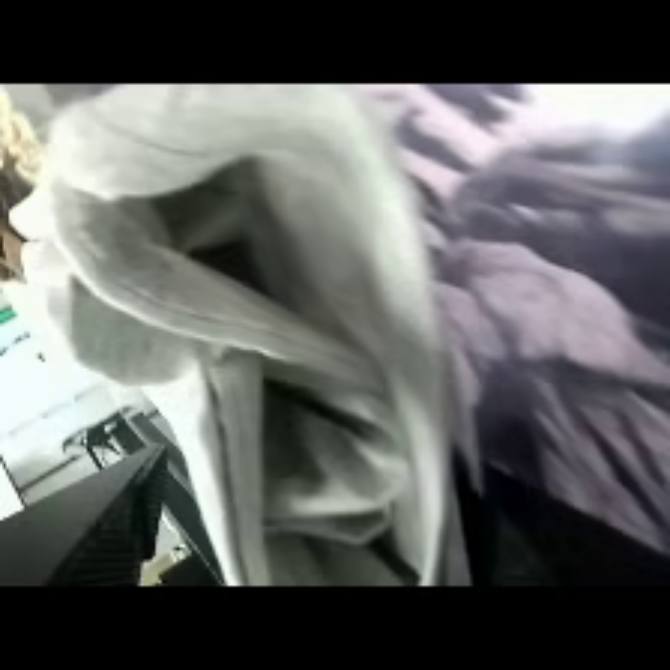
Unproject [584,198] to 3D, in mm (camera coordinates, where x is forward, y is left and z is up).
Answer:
(115, -49, 29)

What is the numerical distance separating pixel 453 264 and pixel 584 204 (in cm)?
4.1

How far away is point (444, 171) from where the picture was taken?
0.14 meters

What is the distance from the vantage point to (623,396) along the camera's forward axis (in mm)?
130

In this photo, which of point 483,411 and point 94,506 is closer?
point 94,506

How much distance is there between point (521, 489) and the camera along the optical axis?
0.457 ft

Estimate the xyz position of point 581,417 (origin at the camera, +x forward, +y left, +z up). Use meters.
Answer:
(0.143, -0.060, -0.009)

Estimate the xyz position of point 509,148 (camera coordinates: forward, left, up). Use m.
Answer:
(0.122, -0.039, 0.040)

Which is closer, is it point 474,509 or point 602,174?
point 602,174

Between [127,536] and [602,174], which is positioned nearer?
[602,174]

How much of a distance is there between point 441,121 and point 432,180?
0.048ft

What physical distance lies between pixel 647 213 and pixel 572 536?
5.3 cm

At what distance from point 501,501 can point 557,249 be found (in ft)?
0.16

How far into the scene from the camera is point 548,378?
146 mm

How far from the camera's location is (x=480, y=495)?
14.7cm

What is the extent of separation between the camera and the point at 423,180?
0.15m

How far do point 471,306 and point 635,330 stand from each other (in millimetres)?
42

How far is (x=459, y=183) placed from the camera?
0.455 feet

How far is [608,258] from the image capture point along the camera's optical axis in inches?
4.61

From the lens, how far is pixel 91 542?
0.12 m

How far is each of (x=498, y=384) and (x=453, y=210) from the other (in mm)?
44
